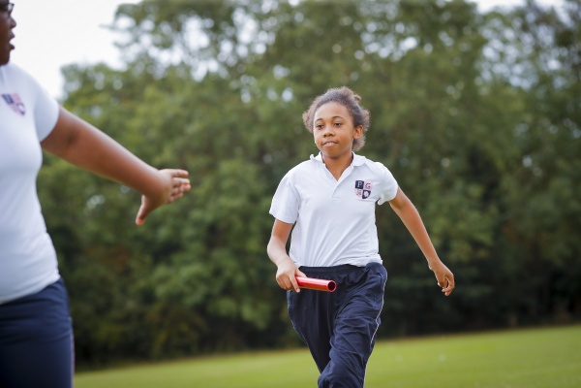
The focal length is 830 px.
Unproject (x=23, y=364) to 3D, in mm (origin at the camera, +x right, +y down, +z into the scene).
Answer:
(-931, 593, 2906)

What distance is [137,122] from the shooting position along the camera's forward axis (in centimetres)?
3142

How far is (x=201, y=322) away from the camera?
3288 centimetres

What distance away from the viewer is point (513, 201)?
116ft

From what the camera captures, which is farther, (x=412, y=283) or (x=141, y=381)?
(x=412, y=283)

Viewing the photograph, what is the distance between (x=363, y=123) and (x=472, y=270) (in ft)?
95.6

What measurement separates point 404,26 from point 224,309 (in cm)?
1347

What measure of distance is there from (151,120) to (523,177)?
16549 millimetres

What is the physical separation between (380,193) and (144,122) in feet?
87.1

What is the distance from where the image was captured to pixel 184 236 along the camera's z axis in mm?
31156

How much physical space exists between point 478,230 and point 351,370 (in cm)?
2769

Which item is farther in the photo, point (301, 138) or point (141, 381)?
point (301, 138)

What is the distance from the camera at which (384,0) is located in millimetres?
33750

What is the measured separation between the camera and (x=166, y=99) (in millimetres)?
31969

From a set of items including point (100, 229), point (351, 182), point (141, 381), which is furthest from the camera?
point (100, 229)

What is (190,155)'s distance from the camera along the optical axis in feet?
106

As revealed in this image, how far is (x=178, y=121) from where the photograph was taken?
3178 centimetres

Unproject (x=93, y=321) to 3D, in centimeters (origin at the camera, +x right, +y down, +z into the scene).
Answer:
(-734, 474, 3102)

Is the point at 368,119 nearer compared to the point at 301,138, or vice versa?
the point at 368,119

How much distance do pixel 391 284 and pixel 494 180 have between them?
7.40 metres

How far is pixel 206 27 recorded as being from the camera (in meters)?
35.1

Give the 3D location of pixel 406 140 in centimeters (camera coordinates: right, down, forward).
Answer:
(465, -216, 3344)

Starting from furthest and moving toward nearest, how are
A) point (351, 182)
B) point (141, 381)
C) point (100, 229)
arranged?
point (100, 229)
point (141, 381)
point (351, 182)
